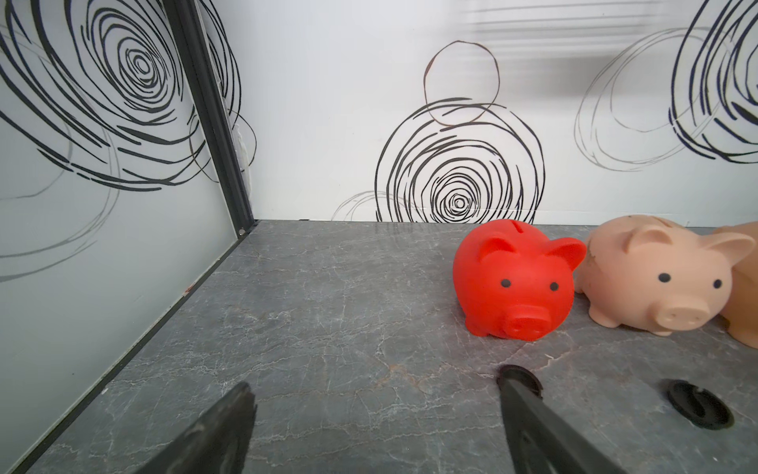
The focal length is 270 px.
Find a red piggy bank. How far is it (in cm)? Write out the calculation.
Position in the image: (514, 267)
Opposite edges: (498, 336), (528, 224)
Size in the image = sqrt((528 - 498)^2 + (336 - 224)^2) = 116 px
True size ≈ 10.2 cm
Depth = focal length * true size / size in the image = 270 * 10.2 / 116 = 23.7 cm
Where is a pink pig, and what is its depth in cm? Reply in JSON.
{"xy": [653, 273], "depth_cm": 23.1}
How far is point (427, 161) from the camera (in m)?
0.494
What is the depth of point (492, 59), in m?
0.415
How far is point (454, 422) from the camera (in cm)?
21.0
